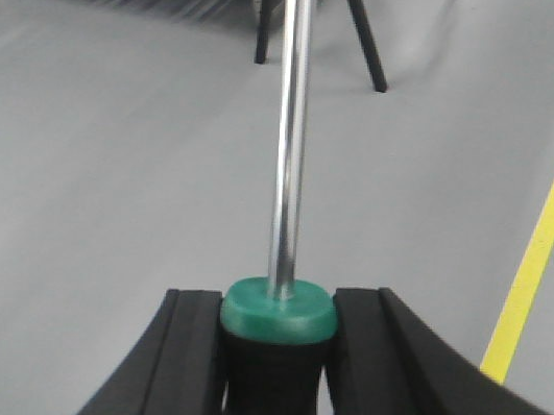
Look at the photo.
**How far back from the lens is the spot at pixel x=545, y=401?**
1.1 metres

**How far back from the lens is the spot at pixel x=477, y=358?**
1.2 metres

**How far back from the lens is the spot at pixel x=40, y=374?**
1.4 metres

